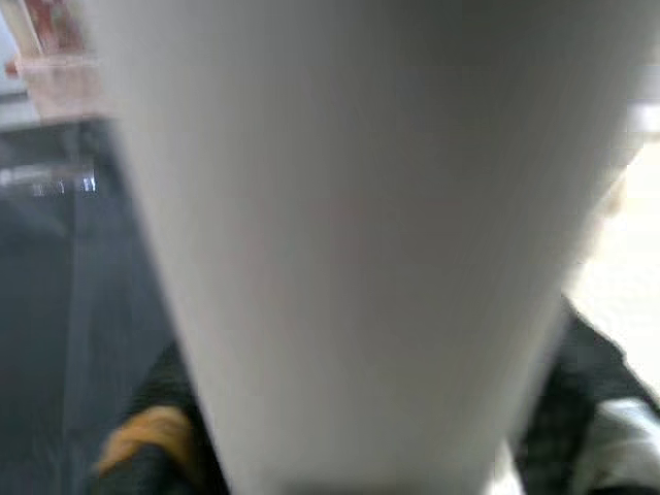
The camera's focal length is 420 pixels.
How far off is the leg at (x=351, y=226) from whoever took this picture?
1.6 inches
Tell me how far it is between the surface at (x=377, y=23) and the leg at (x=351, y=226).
0.7 inches
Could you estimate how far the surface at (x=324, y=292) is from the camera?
1.8 inches
